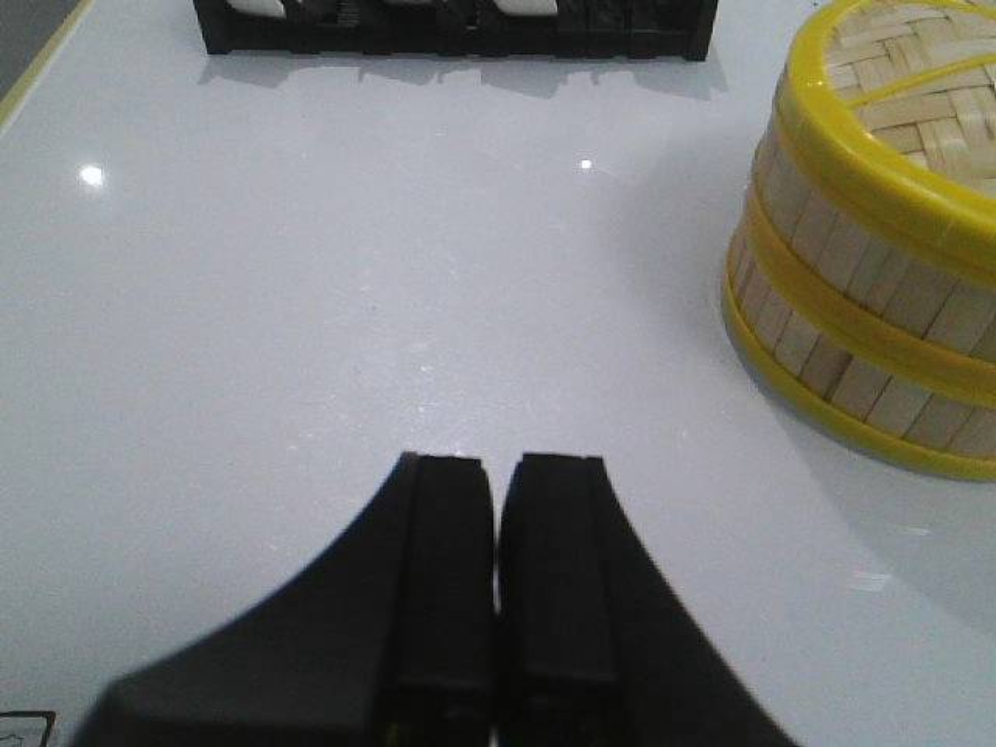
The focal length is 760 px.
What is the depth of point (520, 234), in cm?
47.9
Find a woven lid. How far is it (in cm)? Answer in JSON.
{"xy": [887, 92], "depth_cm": 32.1}
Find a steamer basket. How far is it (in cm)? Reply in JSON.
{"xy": [859, 299], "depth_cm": 33.1}
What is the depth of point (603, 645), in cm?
7.7
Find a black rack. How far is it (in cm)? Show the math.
Pixel: (371, 27)
Edge pixels: (201, 30), (711, 30)
Apparent size = 711 - 201 = 510 px
Real size ≈ 40.0 cm
Depth = focal length * real size / apparent size = 760 * 40.0 / 510 = 59.6 cm
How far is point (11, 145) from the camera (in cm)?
53.2
